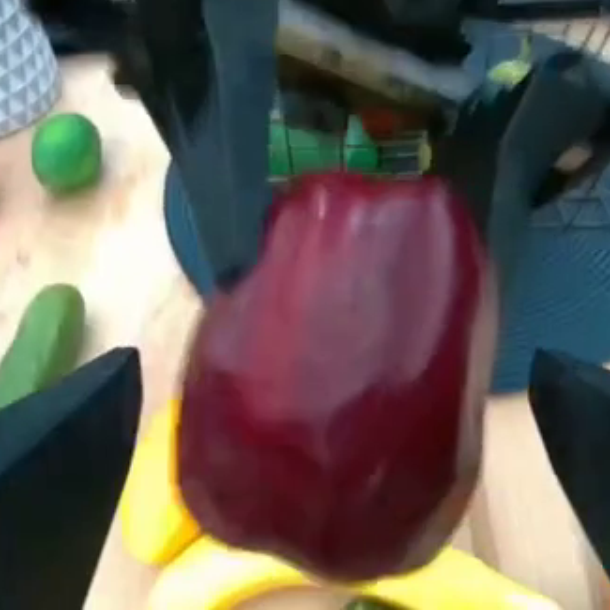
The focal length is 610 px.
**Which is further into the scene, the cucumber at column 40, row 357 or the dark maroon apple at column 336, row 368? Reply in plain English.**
Of the cucumber at column 40, row 357 and the dark maroon apple at column 336, row 368, the camera is farther from the cucumber.

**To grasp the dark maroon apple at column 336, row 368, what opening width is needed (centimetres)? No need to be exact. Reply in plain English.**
In reality, the dark maroon apple at column 336, row 368 is 5 cm wide.

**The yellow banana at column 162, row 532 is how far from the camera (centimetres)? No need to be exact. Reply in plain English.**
From where the picture was taken, the yellow banana at column 162, row 532 is about 26 cm away.

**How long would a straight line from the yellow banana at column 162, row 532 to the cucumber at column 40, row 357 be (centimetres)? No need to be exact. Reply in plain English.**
Between the yellow banana at column 162, row 532 and the cucumber at column 40, row 357, the distance is 13 cm.

